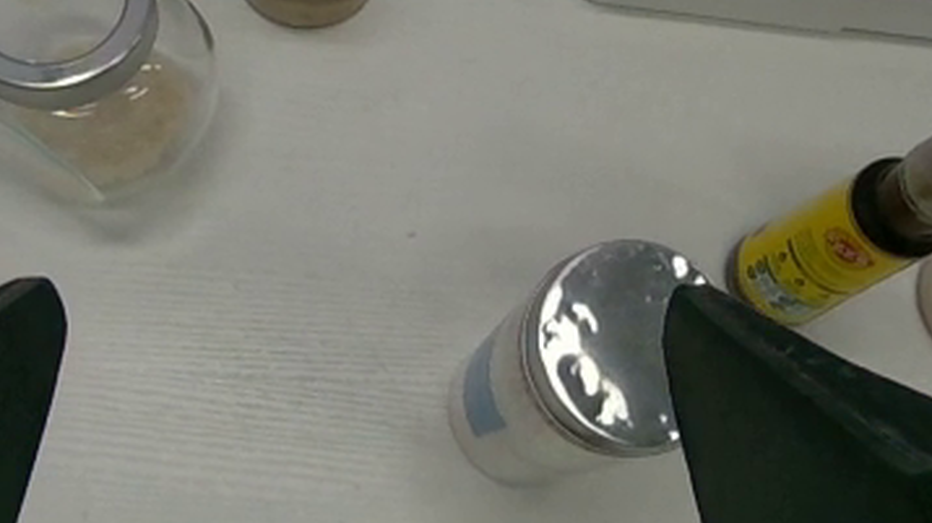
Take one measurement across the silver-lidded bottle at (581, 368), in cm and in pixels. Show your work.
Real span ≈ 5.3 cm
Opposite edges: (557, 268), (604, 462)
Apparent span = √((604 - 557)² + (462 - 268)²) = 200 px
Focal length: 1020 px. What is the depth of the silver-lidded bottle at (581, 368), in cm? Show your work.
Distance = focal length × real span / apparent span = 1020 × 5.3 / 200 = 27.0 cm
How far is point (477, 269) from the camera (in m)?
0.424
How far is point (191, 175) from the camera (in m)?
0.423
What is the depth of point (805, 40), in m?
0.480
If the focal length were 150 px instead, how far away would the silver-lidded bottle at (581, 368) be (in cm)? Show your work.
Distance = focal length × real span / apparent span = 150 × 5.3 / 200 = 4.0 cm
